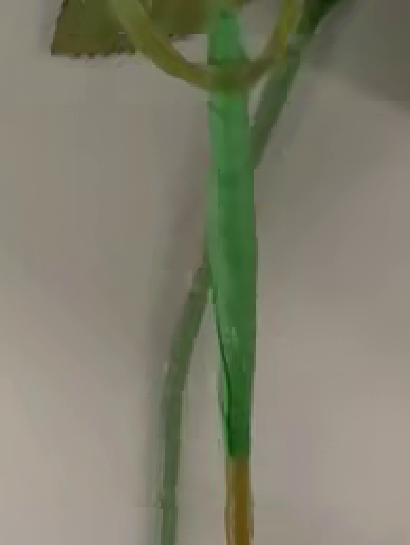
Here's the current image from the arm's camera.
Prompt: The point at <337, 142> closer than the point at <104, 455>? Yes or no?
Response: yes

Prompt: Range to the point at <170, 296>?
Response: 214 mm

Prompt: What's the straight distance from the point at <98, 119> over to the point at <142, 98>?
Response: 12 mm

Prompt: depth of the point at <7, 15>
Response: 190 mm

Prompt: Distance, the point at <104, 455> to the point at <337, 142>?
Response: 106 mm

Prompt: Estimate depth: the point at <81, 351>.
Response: 221 mm

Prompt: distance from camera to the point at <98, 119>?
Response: 198 mm

